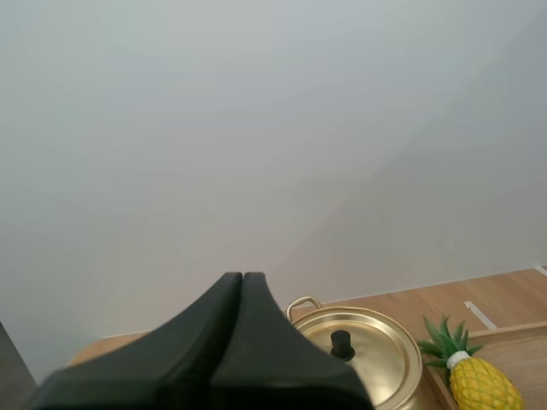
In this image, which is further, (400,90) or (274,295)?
(274,295)

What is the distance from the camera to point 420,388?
0.407 meters

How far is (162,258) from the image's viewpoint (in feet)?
1.807

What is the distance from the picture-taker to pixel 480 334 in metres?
0.443

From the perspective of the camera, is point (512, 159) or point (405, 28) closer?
point (405, 28)

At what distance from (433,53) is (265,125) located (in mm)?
258

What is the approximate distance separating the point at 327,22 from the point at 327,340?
1.351ft

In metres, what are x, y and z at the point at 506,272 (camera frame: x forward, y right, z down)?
(0.598, 0.412, 0.124)

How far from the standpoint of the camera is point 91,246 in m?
0.535

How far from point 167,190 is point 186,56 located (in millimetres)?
196

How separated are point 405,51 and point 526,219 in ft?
1.186

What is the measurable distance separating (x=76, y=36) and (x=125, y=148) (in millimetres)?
153

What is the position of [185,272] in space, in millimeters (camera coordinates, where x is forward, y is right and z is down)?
(563, -159, 117)

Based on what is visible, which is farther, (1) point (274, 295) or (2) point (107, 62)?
(1) point (274, 295)

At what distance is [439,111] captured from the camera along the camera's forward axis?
0.493 metres

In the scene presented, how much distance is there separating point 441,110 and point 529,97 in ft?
0.446

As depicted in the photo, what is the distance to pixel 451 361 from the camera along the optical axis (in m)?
0.374

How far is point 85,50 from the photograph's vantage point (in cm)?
43.5

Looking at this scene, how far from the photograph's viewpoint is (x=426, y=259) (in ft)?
1.904

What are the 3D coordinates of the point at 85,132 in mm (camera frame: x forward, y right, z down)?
(471, -278, -102)

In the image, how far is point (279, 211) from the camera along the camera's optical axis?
0.535 metres
